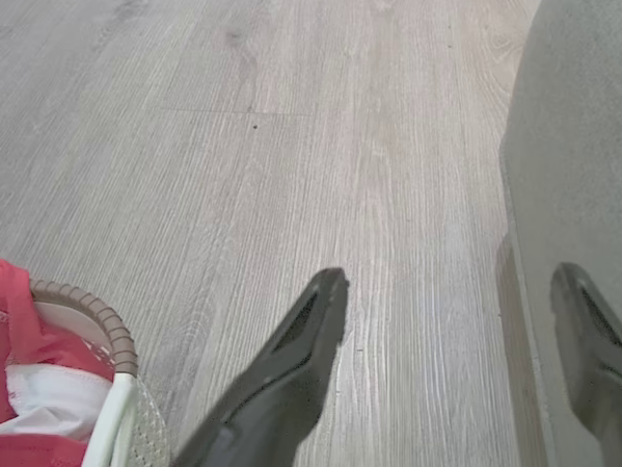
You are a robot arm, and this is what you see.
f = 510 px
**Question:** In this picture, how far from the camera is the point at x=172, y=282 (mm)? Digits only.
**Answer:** 539

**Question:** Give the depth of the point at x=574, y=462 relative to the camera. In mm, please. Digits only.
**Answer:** 272

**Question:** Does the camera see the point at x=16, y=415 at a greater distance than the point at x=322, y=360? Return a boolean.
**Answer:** true

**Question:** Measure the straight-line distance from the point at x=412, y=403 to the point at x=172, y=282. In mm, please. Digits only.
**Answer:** 253

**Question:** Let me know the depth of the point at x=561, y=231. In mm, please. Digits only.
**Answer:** 284

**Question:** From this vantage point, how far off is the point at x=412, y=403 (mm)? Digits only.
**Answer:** 439

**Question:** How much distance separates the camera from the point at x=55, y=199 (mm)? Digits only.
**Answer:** 615

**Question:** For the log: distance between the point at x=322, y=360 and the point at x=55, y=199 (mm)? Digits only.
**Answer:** 579

